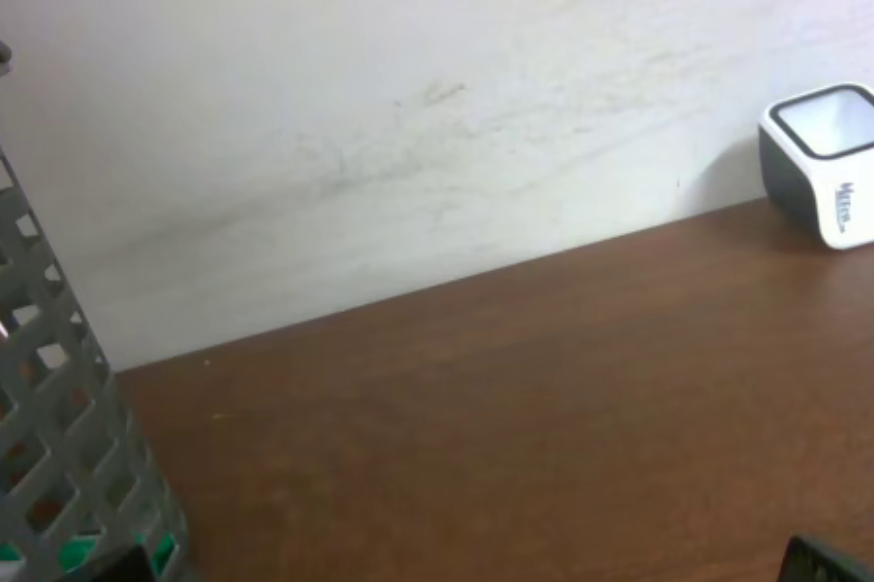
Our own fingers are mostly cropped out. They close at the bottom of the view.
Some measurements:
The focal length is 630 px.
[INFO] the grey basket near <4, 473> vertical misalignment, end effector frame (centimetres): down: 7.5
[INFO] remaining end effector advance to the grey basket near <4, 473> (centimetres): 12.3
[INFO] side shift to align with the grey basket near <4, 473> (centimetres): left: 17.8
